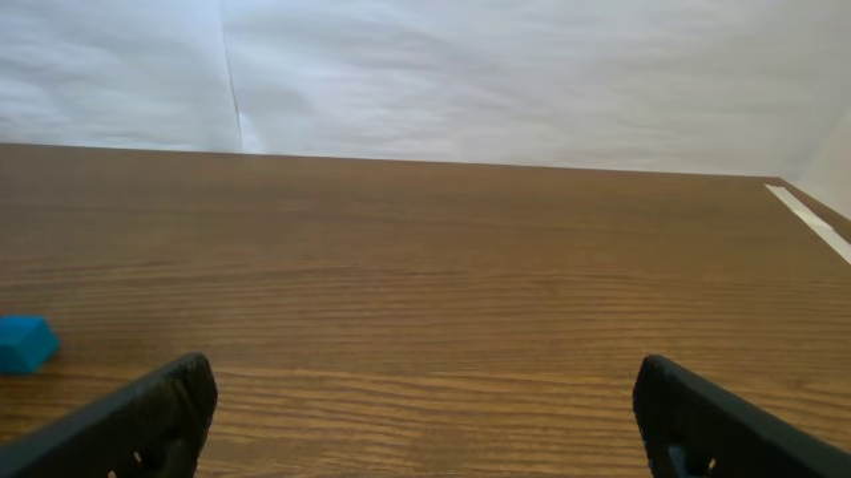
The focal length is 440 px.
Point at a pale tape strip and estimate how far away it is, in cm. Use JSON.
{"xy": [811, 219], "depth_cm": 55.6}
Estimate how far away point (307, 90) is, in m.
0.58
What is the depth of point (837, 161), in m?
0.62
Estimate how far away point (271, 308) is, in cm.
36.3
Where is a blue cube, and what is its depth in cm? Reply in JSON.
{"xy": [24, 343], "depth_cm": 28.7}
